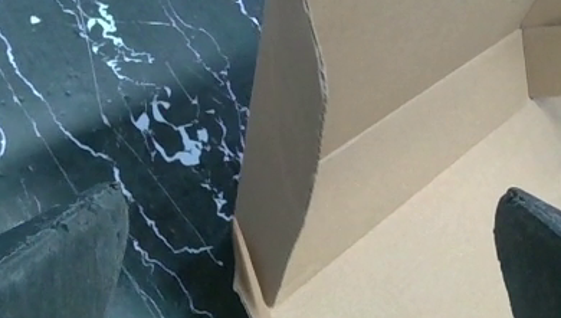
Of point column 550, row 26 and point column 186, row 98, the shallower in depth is point column 186, row 98.
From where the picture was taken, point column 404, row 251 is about 39 cm away.
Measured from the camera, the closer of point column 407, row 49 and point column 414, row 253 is point column 407, row 49.
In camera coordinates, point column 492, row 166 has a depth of 46 cm.
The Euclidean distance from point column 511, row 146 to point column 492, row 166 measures 3 cm.
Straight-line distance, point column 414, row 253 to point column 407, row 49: 15 cm.
